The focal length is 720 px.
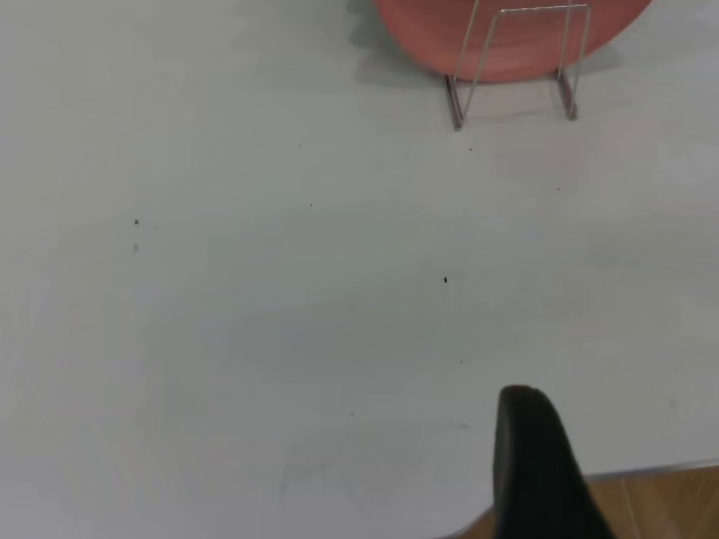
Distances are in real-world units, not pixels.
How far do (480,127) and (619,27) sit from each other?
115 mm

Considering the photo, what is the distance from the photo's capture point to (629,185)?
499 millimetres

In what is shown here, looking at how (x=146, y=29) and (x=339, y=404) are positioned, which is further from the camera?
(x=146, y=29)

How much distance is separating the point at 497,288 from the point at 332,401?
5.12 inches

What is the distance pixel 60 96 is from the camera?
544 millimetres

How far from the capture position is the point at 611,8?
19.55 inches

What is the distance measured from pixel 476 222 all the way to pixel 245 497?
23.2 cm

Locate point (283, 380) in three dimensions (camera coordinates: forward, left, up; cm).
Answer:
(44.3, 4.7, -6.9)

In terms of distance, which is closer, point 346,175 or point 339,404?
point 339,404

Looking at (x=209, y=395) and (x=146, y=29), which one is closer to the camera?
(x=209, y=395)

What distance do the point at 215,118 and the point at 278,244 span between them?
117 millimetres

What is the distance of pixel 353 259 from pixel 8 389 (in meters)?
0.228

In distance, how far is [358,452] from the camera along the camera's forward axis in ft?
1.385

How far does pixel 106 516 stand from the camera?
1.345 feet

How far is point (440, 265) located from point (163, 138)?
22.2cm

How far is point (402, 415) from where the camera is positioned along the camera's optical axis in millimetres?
431

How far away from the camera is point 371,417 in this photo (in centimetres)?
43.1

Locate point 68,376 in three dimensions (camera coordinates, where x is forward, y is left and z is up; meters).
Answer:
(0.447, 0.179, -0.066)

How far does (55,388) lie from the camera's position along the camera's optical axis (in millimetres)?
445

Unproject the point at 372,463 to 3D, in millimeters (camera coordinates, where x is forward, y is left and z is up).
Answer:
(419, -8, -114)

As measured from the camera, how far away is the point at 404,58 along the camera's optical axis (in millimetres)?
555
